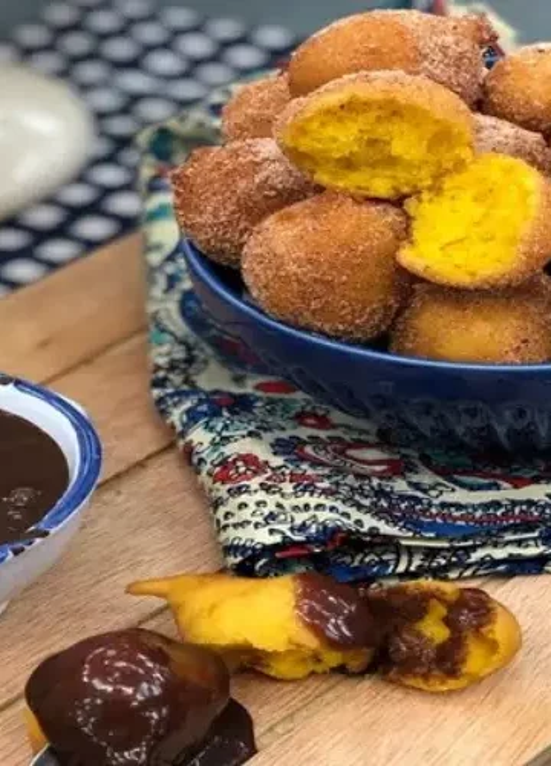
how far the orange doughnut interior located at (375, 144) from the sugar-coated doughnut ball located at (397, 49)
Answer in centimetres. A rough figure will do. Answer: about 4 centimetres
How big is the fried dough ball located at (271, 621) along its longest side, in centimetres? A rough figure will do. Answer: about 6 centimetres
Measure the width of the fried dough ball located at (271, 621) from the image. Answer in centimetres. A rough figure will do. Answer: about 2 centimetres
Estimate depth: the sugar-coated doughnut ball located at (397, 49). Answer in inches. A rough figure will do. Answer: about 25 inches
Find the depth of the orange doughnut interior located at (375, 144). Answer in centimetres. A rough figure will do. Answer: about 62 centimetres
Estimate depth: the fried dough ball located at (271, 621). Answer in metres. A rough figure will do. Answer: about 0.58 metres
